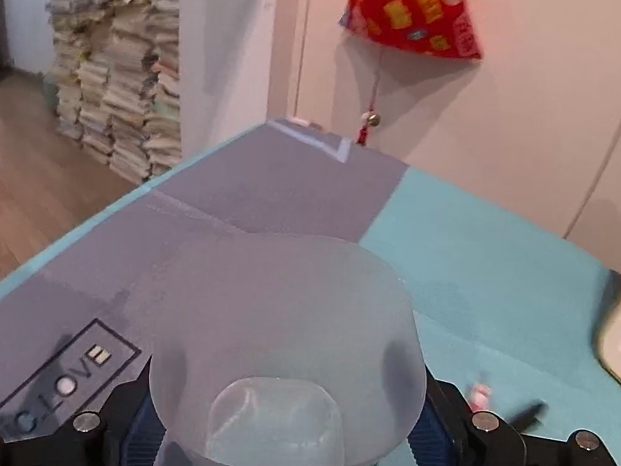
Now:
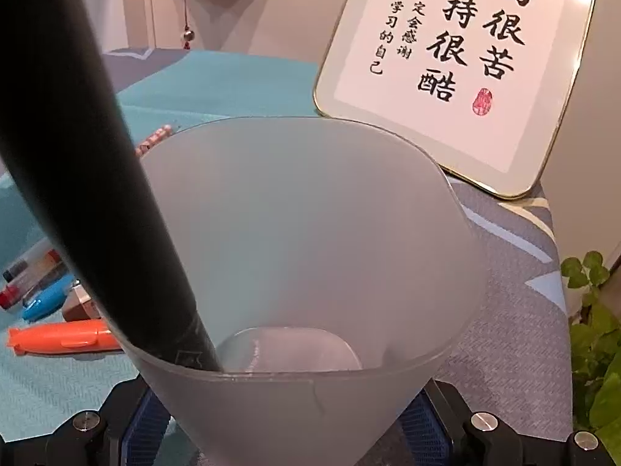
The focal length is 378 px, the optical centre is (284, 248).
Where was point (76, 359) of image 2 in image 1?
out of view
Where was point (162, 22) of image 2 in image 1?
[313, 75]
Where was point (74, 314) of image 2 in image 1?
out of view
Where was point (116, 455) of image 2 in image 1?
on the gripper
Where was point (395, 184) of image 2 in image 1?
out of view
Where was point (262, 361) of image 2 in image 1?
out of view
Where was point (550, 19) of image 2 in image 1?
out of view
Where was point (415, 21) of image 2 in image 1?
out of view
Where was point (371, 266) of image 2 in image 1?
out of view
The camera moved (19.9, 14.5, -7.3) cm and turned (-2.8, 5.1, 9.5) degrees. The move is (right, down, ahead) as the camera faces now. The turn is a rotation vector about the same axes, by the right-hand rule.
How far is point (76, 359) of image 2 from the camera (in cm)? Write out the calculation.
Match in image 1: out of view, so can't triangulate
Depth by eye ≈ 13.9 cm
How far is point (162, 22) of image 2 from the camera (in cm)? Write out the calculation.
Match in image 1: (313, 75)
Lens distortion: too large to triangulate
Depth by eye ≈ 65.3 cm
